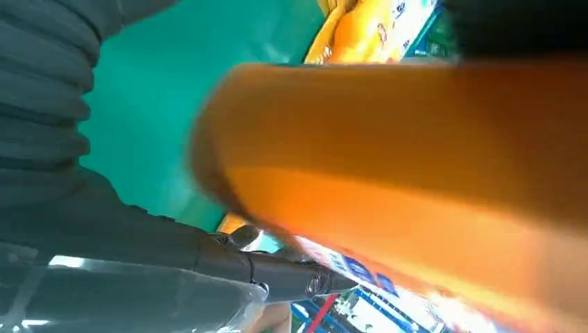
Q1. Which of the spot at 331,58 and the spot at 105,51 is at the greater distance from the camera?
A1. The spot at 331,58

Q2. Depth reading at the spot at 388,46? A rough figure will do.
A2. About 487mm

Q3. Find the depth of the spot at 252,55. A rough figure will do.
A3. About 342mm

